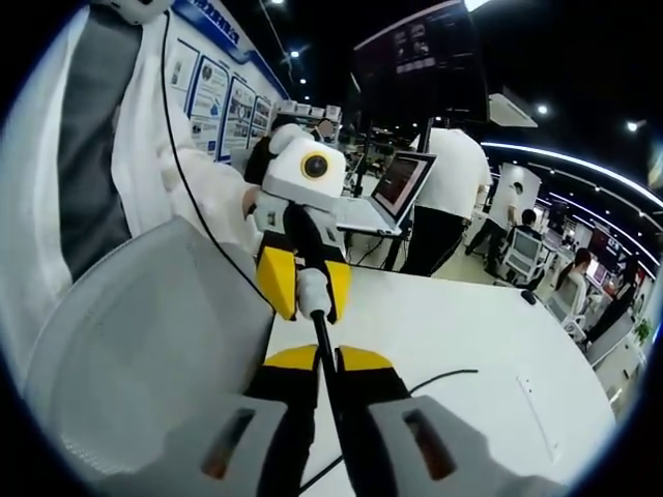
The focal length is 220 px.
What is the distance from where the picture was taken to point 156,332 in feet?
0.510

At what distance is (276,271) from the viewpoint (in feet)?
0.452

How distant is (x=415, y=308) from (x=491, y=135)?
5.220 metres

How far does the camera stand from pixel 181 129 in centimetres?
24.4

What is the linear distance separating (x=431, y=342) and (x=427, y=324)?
6.2cm

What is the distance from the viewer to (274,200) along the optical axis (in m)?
0.208

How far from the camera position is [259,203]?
0.194m

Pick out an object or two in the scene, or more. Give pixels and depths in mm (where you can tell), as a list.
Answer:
- gland (312,291): 131 mm
- cable (322,343)

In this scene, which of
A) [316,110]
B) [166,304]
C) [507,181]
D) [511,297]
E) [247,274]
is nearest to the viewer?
[166,304]

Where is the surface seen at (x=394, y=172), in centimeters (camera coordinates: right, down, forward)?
(22.8, -27.5, 74.0)

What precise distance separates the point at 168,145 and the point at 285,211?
221mm

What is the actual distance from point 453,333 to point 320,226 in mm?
463

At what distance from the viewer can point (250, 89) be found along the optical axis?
7.672 feet

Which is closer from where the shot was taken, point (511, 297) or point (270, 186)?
point (270, 186)

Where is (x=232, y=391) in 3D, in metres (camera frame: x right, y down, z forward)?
(-0.143, 0.209, 0.239)

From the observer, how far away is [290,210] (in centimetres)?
20.8

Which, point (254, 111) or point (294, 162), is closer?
point (294, 162)

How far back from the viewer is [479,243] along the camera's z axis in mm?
3087
